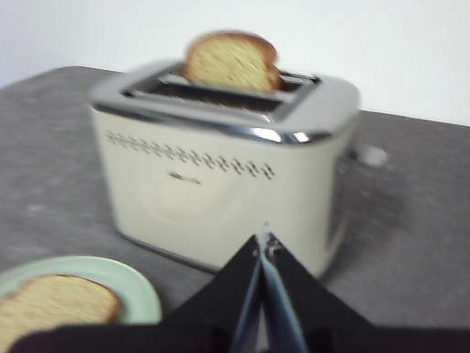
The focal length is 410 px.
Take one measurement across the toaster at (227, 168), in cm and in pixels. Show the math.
Physical size ≈ 24.0 cm
Edge pixels: (100, 156), (345, 180)
Size in pixels = √((345 − 100)² + (180 − 156)²) = 246 px
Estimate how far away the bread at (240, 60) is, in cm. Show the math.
Physical size ≈ 9.1 cm
Edge pixels: (186, 54), (272, 64)
Size in pixels = √((272 − 186)² + (64 − 54)²) = 87 px
Distance = focal length × physical size ÷ size in pixels = 410 × 9.1 ÷ 87 = 42.9 cm
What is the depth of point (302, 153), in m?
0.323
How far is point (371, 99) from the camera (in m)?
0.786
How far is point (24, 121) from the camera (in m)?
0.774
